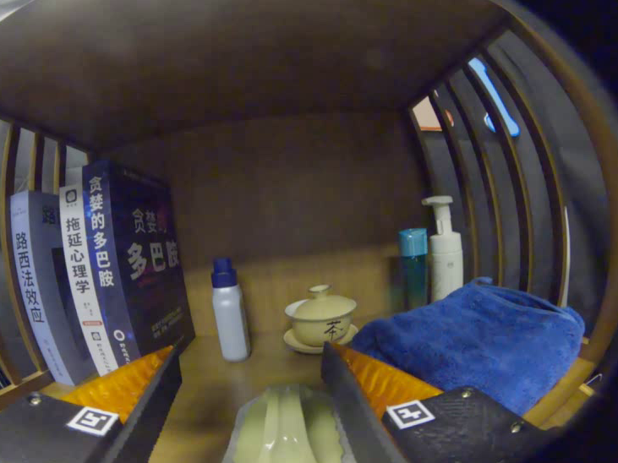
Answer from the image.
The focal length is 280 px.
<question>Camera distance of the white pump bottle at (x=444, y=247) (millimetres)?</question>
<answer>About 330 millimetres.</answer>
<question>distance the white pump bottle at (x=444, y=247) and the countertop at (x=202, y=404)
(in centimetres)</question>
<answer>About 33.8 centimetres.</answer>
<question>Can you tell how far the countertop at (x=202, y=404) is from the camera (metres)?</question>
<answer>About 0.186 metres.</answer>
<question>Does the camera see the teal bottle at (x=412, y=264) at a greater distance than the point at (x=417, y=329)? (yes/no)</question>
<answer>Yes.</answer>
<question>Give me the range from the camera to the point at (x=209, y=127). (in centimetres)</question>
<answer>About 37.7 centimetres.</answer>
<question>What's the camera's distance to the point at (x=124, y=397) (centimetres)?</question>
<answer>About 6.9 centimetres.</answer>
